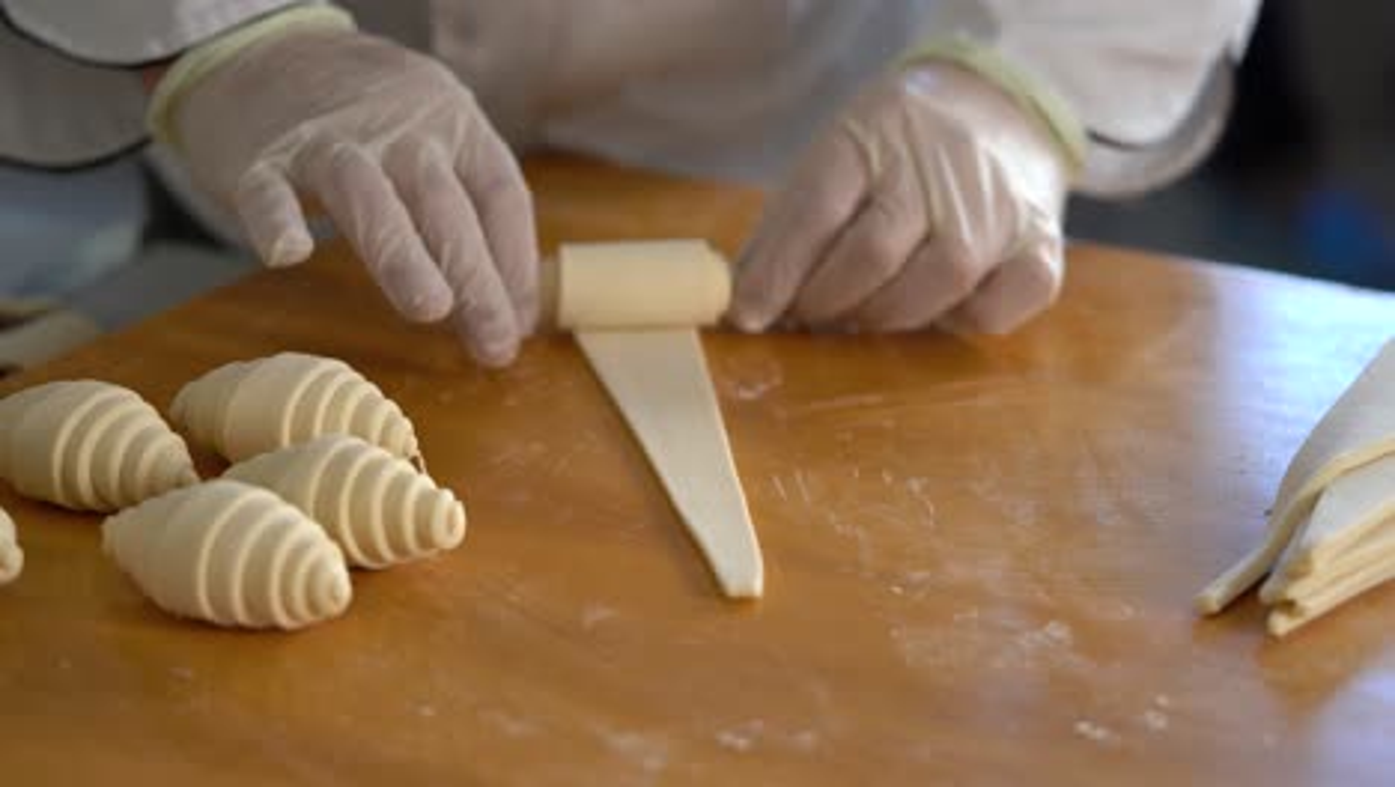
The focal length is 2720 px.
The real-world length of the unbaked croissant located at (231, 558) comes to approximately 0.1 m.
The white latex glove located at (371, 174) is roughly 0.1 m across.
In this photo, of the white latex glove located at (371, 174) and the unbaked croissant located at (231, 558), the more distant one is the white latex glove.
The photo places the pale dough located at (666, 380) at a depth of 1.3 m.
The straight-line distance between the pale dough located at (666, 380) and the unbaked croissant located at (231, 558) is 0.3 m.
